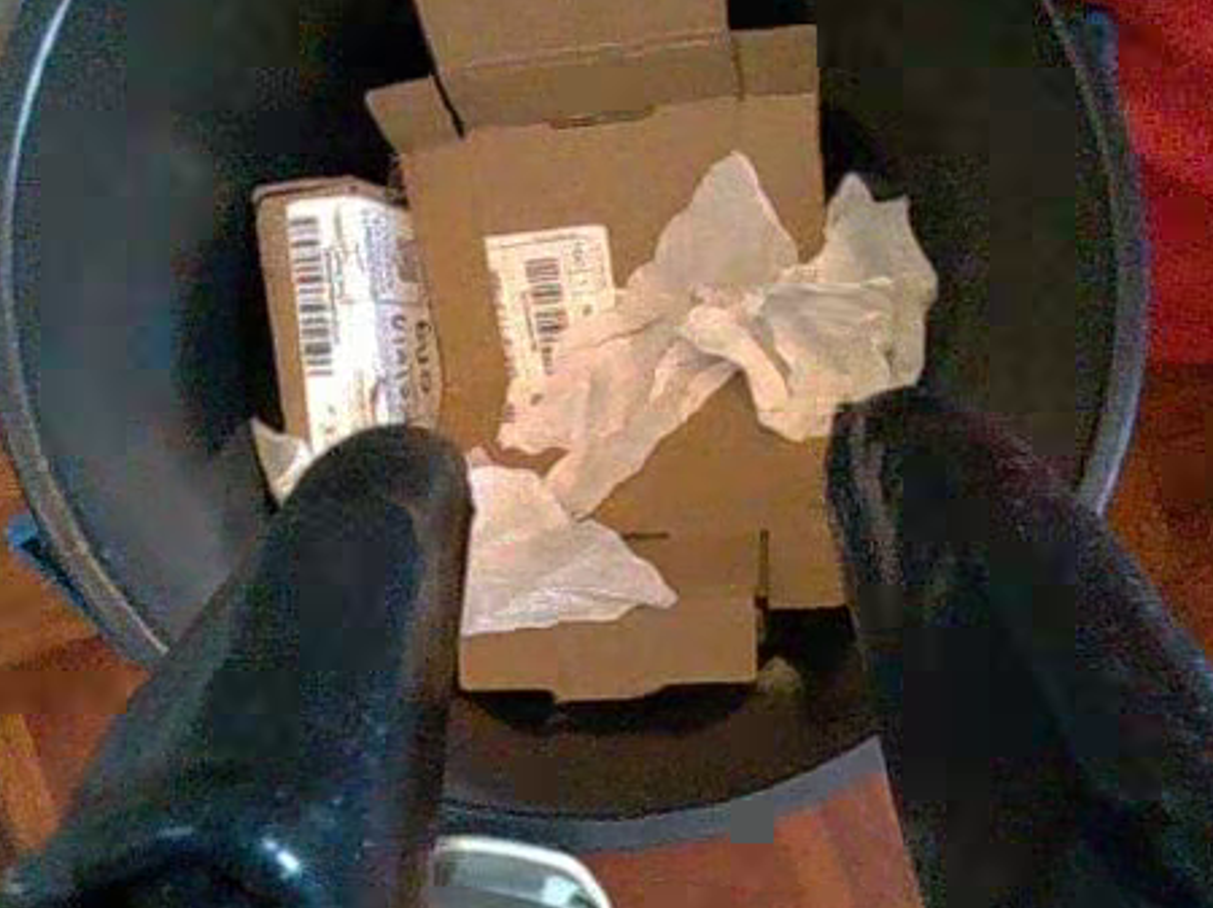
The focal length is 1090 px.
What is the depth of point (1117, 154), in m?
0.287
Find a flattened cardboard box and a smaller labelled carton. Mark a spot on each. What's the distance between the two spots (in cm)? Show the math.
Flattened cardboard box: pixel (594, 195), depth ~ 38.7 cm
Smaller labelled carton: pixel (351, 311), depth ~ 35.7 cm
Difference across the image ~ 9.1 cm
Depth difference = 38.7 - 35.7 = 3.0 cm
Straight-line distance = sqrt(difference across the image**2 + depth difference**2) = sqrt(9.1**2 + 3.0**2) = 9.6 cm
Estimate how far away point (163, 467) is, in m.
0.325
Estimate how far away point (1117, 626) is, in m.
0.063
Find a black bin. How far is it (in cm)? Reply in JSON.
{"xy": [1049, 138], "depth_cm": 30.5}
